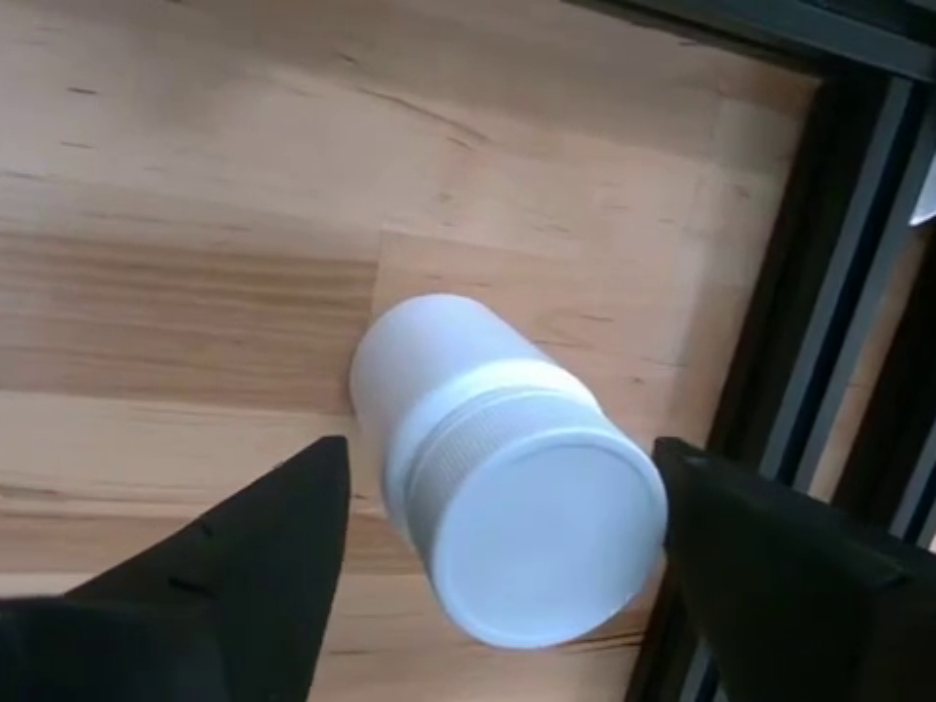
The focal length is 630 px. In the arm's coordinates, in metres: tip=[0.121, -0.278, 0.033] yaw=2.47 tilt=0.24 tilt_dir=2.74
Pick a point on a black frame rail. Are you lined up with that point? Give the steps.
Black frame rail: pixel (927, 65)
Going straight down, the gripper lands at: (511, 460)
Error right in the picture ≈ 0.115 m
Error up in the picture ≈ 0.072 m
Picture right, in the arm's axes = (cos(yaw), sin(yaw)) = (cos(2.47), sin(2.47)) = (-0.783, 0.622)
Picture up, in the arm's axes = (-sin(yaw), cos(yaw)) = (-0.622, -0.783)
Move = error right × picture right + error up × picture up = 0.115 × (-0.783, 0.622) + 0.072 × (-0.622, -0.783) = (-0.135, 0.015) m
Goal = tip + move = (0.121, -0.278) + (-0.135, 0.015) = (-0.014, -0.263) m
Length of the move = √((-0.135)² + 0.015²) = 0.136 m
Lined up (within 0.02 m)? 0.136 ≥ 0.02, so no
